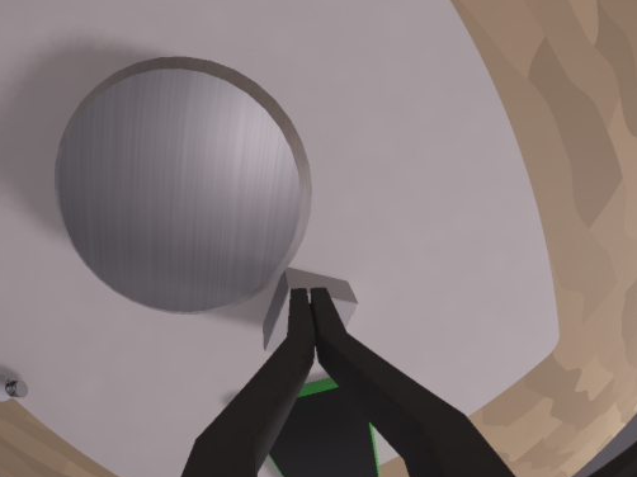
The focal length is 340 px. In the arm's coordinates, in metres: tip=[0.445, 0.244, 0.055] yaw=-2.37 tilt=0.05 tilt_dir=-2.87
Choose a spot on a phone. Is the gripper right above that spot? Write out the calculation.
Phone: pixel (325, 443)
Spot straight below the gripper: (293, 246)
Offset right in the picture ≈ 0.020 m
Offset up in the picture ≈ -0.135 m
Picture right, in the arm's axes = (cos(yaw), sin(yaw)) = (cos(-2.37), sin(-2.37)) = (-0.717, -0.697)
Picture up, in the arm's axes = (-sin(yaw), cos(yaw)) = (0.697, -0.717)
Move = offset right · picture right + offset up · picture up = 0.020 · (-0.717, -0.697) + (-0.135) · (0.697, -0.717) = (-0.108, 0.083) m
Goal = tip + move = (0.445, 0.244) + (-0.108, 0.083) = (0.337, 0.327) m
Length of the move = √((-0.108)² + 0.083²) = 0.136 m
Lined up (within 0.02 m)? 0.136 ≥ 0.02, so no
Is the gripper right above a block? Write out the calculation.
Block: pixel (281, 303)
Spot straight below the gripper: (293, 246)
Offset right in the picture ≈ -0.006 m
Offset up in the picture ≈ -0.016 m
Picture right, in the arm's axes = (cos(yaw), sin(yaw)) = (cos(-2.37), sin(-2.37)) = (-0.717, -0.697)
Picture up, in the arm's axes = (-sin(yaw), cos(yaw)) = (0.697, -0.717)
Move = offset right · picture right + offset up · picture up = -0.006 · (-0.717, -0.697) + (-0.016) · (0.697, -0.717) = (-0.007, 0.016) m
Goal = tip + move = (0.445, 0.244) + (-0.007, 0.016) = (0.438, 0.260) m
Length of the move = √((-0.007)² + 0.016²) = 0.017 m
Lined up (within 0.02 m)? 0.017 < 0.02, so yes
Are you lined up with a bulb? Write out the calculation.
Bulb: pixel (5, 387)
Spot straight below the gripper: (293, 246)
Offset right in the picture ≈ -0.182 m
Offset up in the picture ≈ -0.094 m
Picture right, in the arm's axes = (cos(yaw), sin(yaw)) = (cos(-2.37), sin(-2.37)) = (-0.717, -0.697)
Picture up, in the arm's axes = (-sin(yaw), cos(yaw)) = (0.697, -0.717)
Move = offset right · picture right + offset up · picture up = -0.182 · (-0.717, -0.697) + (-0.094) · (0.697, -0.717) = (0.065, 0.194) m
Goal = tip + move = (0.445, 0.244) + (0.065, 0.194) = (0.510, 0.438) m
Length of the move = √(0.065² + 0.194²) = 0.205 m
Lined up (within 0.02 m)? 0.205 ≥ 0.02, so no
